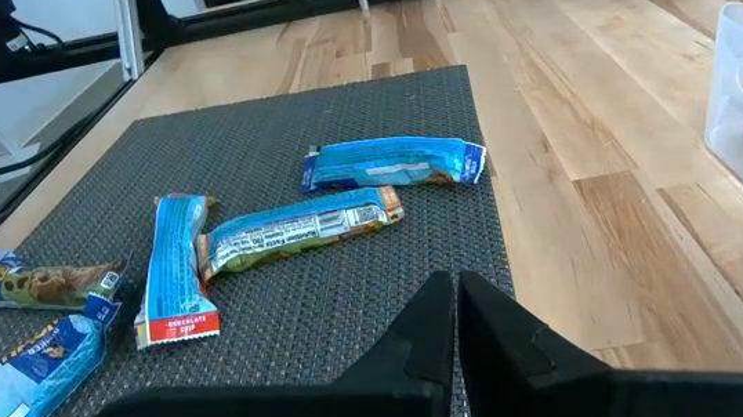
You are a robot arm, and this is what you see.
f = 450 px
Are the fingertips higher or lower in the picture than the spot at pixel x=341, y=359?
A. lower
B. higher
B.
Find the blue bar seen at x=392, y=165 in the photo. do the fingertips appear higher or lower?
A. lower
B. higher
A.
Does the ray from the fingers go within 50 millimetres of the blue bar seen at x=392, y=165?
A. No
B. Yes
B.
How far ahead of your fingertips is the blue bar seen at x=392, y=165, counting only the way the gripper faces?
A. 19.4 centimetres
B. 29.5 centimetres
A.
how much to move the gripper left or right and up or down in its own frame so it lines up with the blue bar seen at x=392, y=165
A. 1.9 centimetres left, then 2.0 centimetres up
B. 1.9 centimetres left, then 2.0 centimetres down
B.
